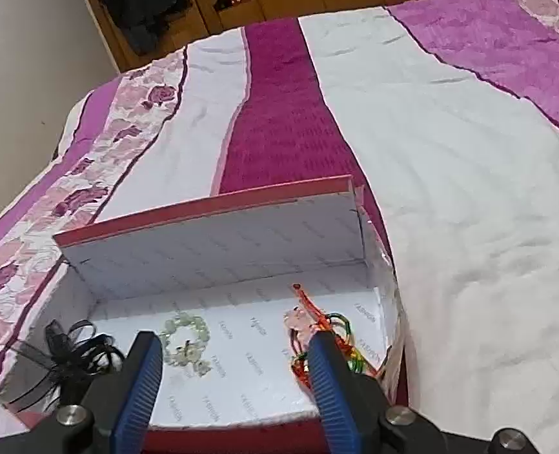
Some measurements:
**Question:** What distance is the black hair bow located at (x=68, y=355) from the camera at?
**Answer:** 244 mm

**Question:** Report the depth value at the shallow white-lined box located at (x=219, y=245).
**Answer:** 313 mm

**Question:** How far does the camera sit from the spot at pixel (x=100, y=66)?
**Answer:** 2763 mm

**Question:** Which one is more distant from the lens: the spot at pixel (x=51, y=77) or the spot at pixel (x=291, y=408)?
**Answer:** the spot at pixel (x=51, y=77)

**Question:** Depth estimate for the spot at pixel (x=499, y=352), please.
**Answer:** 200 mm

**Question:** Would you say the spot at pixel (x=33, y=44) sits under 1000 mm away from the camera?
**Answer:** no

